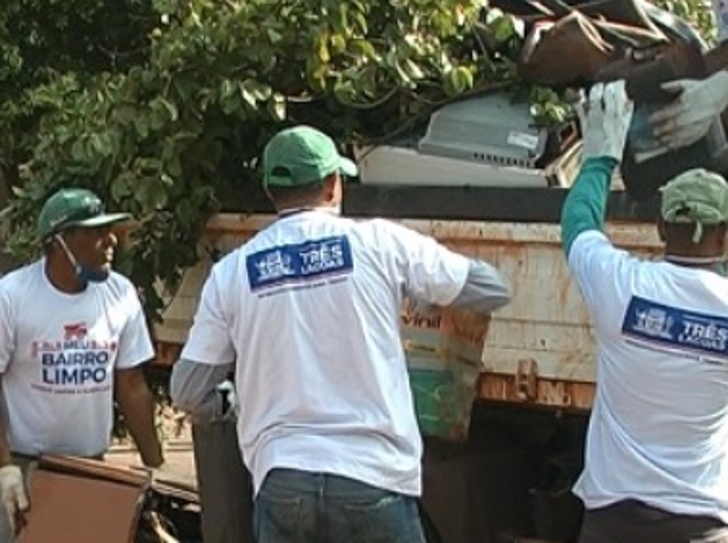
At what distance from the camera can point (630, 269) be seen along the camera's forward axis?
485 centimetres

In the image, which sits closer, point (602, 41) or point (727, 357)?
point (727, 357)

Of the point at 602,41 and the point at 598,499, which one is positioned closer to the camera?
the point at 598,499

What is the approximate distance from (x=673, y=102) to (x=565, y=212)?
66 centimetres

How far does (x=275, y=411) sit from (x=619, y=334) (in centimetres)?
86

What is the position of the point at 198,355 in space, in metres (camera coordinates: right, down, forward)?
(-0.41, 0.21, 4.93)

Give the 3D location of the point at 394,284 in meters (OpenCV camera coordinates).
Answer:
(0.07, 0.03, 4.79)

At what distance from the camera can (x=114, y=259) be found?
674 cm

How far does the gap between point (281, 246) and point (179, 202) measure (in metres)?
1.96

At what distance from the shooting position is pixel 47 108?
7.30m

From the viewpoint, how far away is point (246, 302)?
189 inches

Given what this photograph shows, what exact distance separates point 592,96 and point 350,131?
176cm

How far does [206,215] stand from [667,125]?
1824 mm

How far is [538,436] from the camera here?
6.40 m

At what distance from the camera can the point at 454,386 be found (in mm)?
5763

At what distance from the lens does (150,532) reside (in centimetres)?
547

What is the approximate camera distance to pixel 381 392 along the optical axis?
4.71 metres

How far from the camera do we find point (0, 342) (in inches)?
225

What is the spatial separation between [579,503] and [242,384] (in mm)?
1657

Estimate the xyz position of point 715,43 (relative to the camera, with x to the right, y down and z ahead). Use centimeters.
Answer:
(107, -69, 601)
